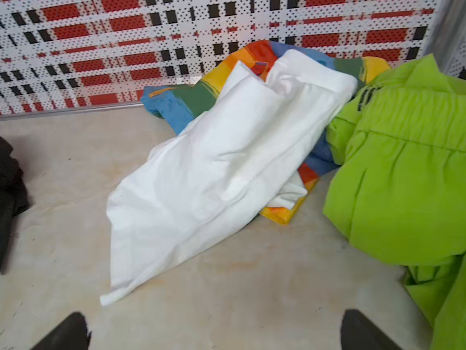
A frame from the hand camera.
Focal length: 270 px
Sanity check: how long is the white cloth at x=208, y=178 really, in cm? It comes to about 37.5 cm.
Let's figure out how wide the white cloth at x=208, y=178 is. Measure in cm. Close to 14.5 cm.
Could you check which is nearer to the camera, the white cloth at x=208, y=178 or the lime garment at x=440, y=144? Pretty sure it's the lime garment.
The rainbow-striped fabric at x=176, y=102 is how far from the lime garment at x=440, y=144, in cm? 37.4 cm or so.
